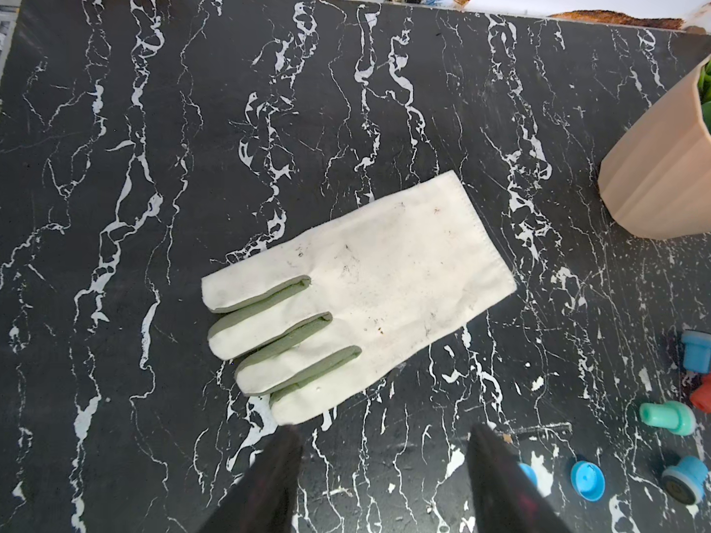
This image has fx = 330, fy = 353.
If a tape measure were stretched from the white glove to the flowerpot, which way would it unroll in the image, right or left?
right
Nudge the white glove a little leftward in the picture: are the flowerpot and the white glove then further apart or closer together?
further apart
